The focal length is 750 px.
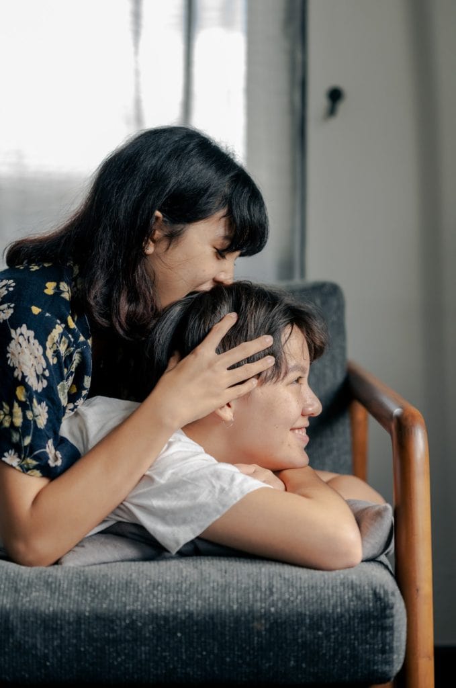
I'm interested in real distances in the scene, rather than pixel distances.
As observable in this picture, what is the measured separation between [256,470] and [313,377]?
1.53 ft

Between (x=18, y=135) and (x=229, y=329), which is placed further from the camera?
(x=18, y=135)

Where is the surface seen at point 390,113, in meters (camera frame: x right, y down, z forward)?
(0.39, -0.56, 1.81)

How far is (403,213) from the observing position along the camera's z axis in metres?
1.82

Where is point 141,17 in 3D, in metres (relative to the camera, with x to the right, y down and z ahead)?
(-0.20, -0.77, 1.76)

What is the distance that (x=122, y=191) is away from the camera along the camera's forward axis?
113 centimetres

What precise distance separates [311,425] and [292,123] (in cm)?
75

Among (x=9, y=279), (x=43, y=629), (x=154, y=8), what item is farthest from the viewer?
(x=154, y=8)

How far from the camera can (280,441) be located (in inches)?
41.9

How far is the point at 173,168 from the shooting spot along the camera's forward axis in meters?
1.13

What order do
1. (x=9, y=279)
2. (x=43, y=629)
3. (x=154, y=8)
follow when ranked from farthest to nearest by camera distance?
(x=154, y=8) > (x=9, y=279) > (x=43, y=629)

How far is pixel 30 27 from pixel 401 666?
1555mm

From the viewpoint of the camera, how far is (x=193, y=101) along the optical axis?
5.80 feet

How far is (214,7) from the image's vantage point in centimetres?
176

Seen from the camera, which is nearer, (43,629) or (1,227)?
(43,629)

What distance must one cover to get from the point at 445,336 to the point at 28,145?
110 centimetres

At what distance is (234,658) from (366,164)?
50.7 inches

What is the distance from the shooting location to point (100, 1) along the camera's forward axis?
68.9 inches

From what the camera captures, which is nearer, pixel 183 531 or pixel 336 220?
pixel 183 531

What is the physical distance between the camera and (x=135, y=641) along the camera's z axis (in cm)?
86

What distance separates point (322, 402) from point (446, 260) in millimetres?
567

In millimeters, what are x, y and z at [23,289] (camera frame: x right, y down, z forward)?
(-282, -75, 1029)

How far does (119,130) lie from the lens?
1.77 meters
